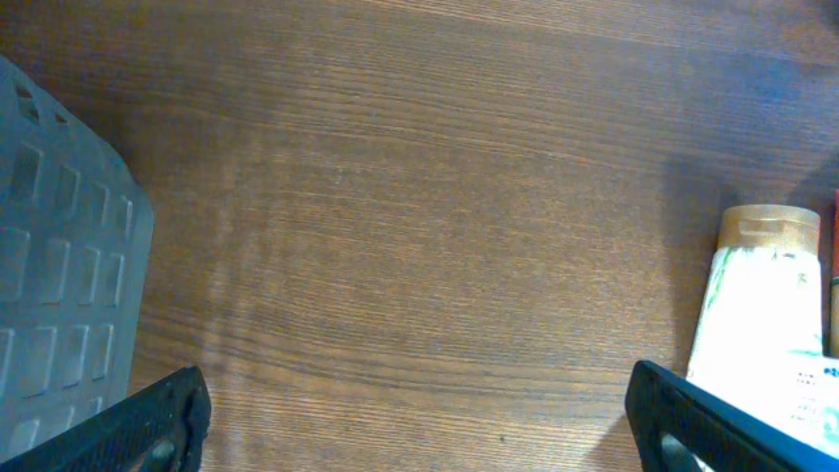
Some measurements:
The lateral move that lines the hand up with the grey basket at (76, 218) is 163 millimetres to the left.
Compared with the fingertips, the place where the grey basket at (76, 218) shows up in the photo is higher.
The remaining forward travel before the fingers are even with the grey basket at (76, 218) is 112 millimetres.
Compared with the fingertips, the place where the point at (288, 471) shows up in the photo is lower.
